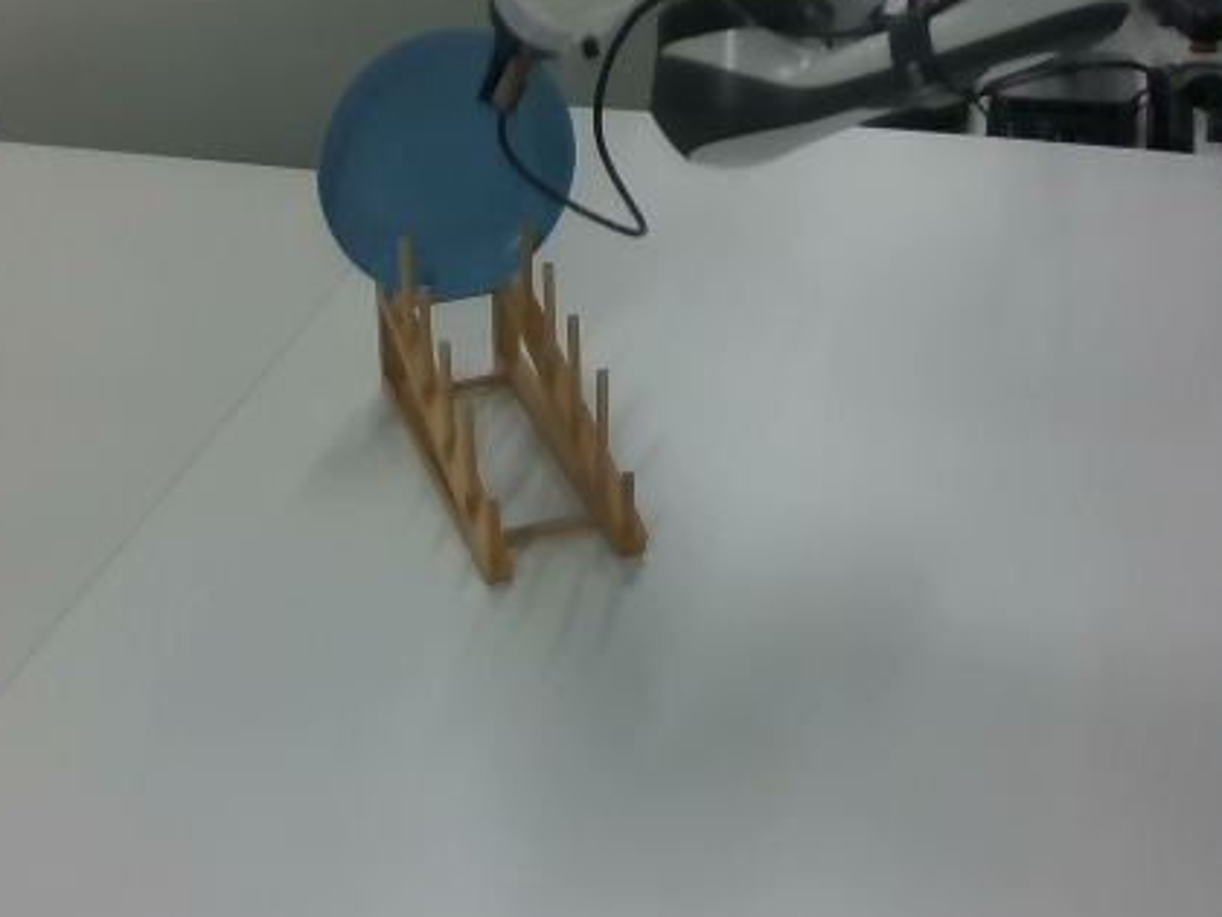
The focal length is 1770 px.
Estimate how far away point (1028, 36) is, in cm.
90.4
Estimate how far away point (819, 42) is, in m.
0.998
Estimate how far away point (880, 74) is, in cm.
95.0
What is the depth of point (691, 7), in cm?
99.7
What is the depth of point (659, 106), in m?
1.029
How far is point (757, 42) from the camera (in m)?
0.983
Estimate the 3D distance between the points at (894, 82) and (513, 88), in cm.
33.4
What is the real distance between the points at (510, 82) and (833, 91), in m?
0.292
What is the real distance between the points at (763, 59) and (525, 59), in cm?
23.0
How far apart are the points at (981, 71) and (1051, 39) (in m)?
0.039
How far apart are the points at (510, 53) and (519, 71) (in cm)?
2.2
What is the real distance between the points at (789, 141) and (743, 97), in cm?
3.9
